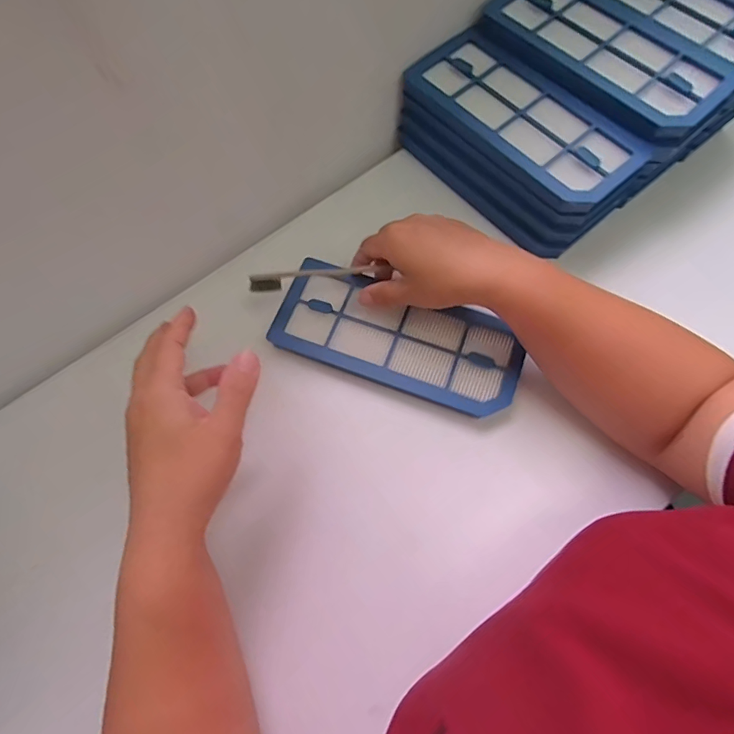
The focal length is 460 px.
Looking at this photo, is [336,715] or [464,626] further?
[464,626]

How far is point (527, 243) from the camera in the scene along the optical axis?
1.374 feet

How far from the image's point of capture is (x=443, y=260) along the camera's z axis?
32.1 centimetres

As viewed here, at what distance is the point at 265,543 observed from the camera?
0.36 meters

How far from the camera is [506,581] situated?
36.6cm

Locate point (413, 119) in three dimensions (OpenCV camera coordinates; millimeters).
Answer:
(45, -238, 442)

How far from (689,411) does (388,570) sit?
0.25 meters

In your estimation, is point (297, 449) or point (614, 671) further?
point (297, 449)

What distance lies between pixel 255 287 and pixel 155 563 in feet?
0.70

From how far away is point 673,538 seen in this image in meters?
0.23

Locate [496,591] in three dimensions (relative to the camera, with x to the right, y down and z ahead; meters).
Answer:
(0.103, 0.179, 0.364)

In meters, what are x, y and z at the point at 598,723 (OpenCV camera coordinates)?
(0.096, 0.147, 0.190)

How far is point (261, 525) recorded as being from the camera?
14.18 inches

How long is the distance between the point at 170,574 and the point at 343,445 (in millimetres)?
182

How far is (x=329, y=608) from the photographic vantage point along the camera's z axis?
0.35 metres

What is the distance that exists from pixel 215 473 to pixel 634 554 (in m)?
0.23

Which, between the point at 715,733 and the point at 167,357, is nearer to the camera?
the point at 715,733

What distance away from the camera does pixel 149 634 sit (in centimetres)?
22.0

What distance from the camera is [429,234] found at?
32.5cm

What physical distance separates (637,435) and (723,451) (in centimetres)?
6.3

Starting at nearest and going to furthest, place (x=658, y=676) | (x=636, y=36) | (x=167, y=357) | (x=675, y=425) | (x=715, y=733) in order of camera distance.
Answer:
(x=715, y=733)
(x=658, y=676)
(x=167, y=357)
(x=675, y=425)
(x=636, y=36)

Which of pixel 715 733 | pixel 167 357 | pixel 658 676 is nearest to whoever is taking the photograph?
pixel 715 733

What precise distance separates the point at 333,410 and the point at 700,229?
2.665 ft
